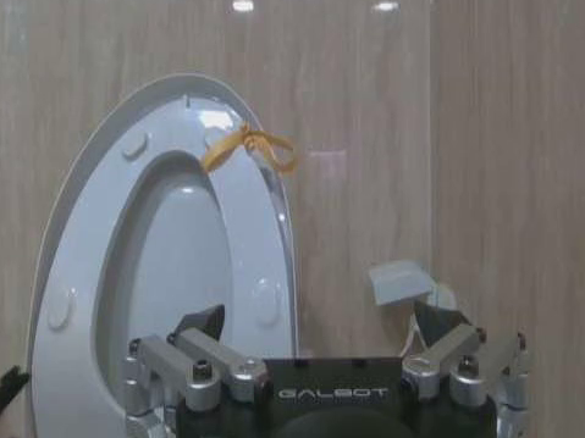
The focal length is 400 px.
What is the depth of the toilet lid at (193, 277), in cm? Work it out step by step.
Real span ≈ 38.4 cm
Edges: (37, 277), (293, 277)
Span in pixels = 293 - 37 = 256 px
Distance = focal length · real span / span in pixels = 400 · 38.4 / 256 = 60.0 cm
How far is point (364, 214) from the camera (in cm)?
88.5
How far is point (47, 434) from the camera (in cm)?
55.0
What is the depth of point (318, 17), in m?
0.895
